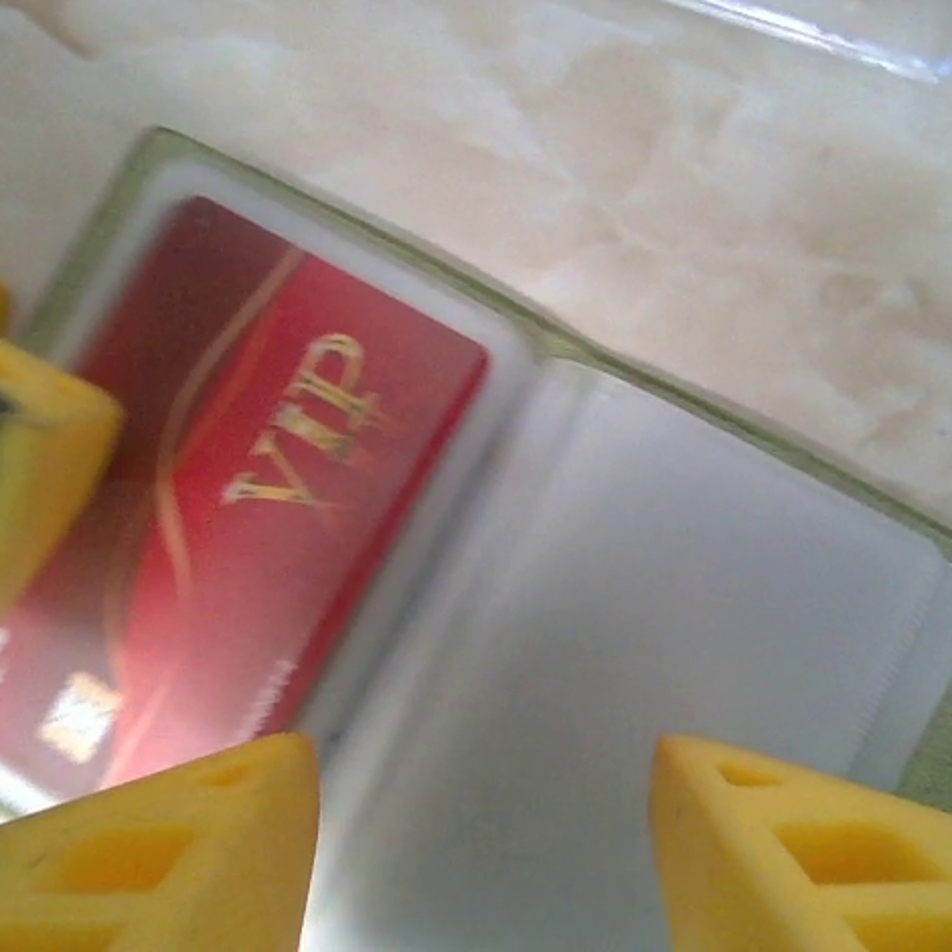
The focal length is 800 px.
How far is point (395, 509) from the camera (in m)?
0.116
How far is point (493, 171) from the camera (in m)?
0.131
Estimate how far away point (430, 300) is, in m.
0.129
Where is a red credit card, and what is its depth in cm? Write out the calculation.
Location: (292, 400)
Endpoints: (53, 790), (338, 269)
Span in the image = √((338 − 53)² + (790 − 269)²) = 594 px
Real span ≈ 8.7 cm
Distance = focal length × real span ÷ span in the image = 800 × 8.7 ÷ 594 = 11.7 cm
